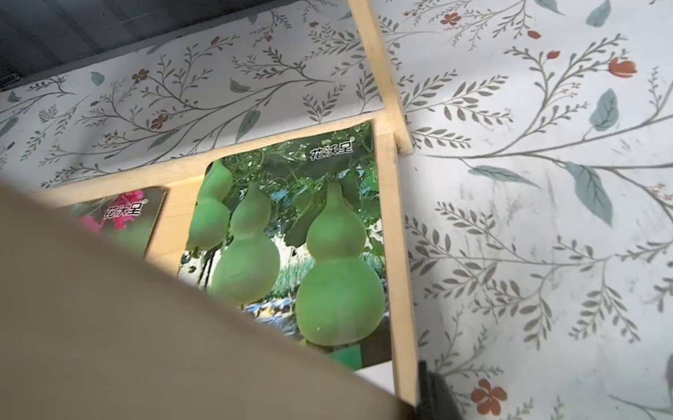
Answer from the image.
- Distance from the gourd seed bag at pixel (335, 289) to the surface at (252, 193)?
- Approximately 8.8 centimetres
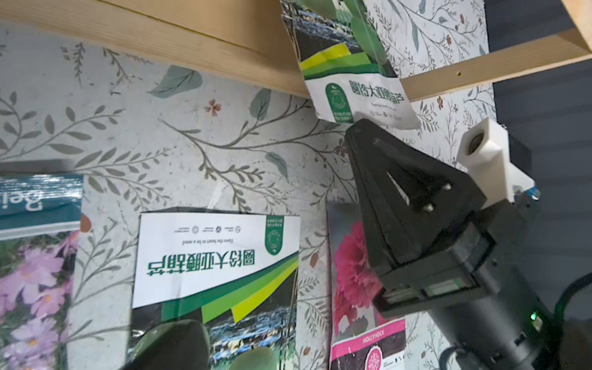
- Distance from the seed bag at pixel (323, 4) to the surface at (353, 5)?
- Approximately 3.6 centimetres
